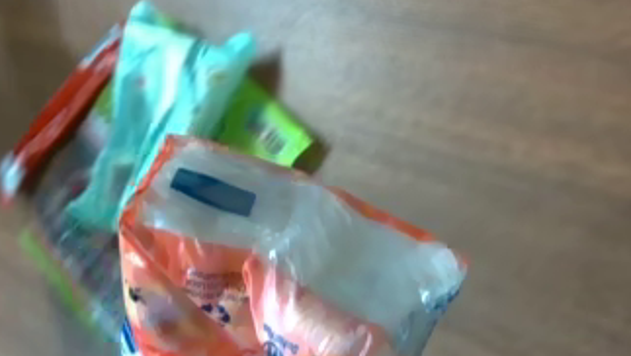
Input: Which lies at the greater depth: the spot at [247, 306] or the spot at [196, 34]? Use a full sentence.
Output: Between the spot at [247, 306] and the spot at [196, 34], the object deeper in the scene is the spot at [196, 34].
Input: Which of these two is further from the camera: the spot at [94, 16], the spot at [167, 241]? Use a full sentence.
Output: Between the spot at [94, 16] and the spot at [167, 241], the more distant from the lens is the spot at [94, 16].
Input: i need the depth for the spot at [59, 145]
(in m) Use a full sentence.
Output: By my estimate, the spot at [59, 145] is 0.420 m from the camera.
Input: Depth reading at the spot at [16, 145] in m? Use a full sentence.
Output: The spot at [16, 145] is at a depth of 0.421 m.
Input: Checking: how far is the spot at [32, 44] from the spot at [247, 306] in m? Use a full sentence.
Output: A string stretched from the spot at [32, 44] to the spot at [247, 306] would measure 0.403 m.
Input: From the camera, how far is the spot at [32, 44] in m? Use a full sentence.
Output: The spot at [32, 44] lies at roughly 0.442 m from the camera.
Input: From the spot at [94, 16], how far is the spot at [196, 34] in m? Use a full sentence.
Output: As the crow flies, the spot at [94, 16] to the spot at [196, 34] is 0.089 m.
